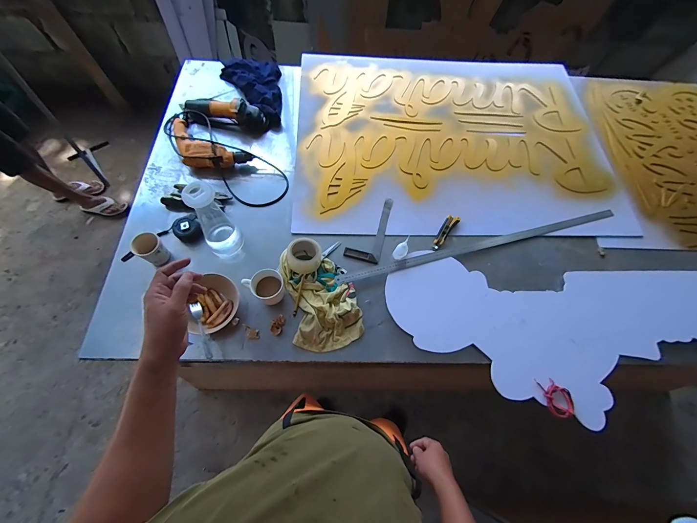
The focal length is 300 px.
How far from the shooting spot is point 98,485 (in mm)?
373

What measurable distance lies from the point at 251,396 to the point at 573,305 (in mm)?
1394

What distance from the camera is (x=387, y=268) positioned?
91.2 cm

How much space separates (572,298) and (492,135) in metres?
0.678

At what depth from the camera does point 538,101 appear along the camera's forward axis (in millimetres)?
1279

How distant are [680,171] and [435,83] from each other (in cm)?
102.6

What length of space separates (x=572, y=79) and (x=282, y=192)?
1408 mm

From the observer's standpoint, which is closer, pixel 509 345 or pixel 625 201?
pixel 509 345

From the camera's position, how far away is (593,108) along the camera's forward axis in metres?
1.285

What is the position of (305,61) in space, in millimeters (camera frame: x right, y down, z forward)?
(-187, -872, 1296)

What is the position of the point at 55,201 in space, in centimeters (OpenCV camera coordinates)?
(-171.3, -35.0, 173.5)

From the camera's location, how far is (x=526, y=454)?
4.683 feet

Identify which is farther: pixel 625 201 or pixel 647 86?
pixel 647 86

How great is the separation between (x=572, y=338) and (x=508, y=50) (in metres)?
1.866

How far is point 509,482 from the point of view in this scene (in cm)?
139.6

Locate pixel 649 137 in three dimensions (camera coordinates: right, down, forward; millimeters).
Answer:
(1254, -518, 1235)

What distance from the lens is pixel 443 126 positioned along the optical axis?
46.87 inches

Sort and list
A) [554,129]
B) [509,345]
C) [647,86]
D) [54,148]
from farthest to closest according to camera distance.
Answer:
[54,148]
[647,86]
[554,129]
[509,345]

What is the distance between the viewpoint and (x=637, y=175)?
1.138m

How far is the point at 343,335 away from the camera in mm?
834

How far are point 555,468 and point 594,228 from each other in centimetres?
111.9

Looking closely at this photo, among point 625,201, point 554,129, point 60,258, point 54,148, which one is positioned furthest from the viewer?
point 54,148

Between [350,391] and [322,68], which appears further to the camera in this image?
[350,391]
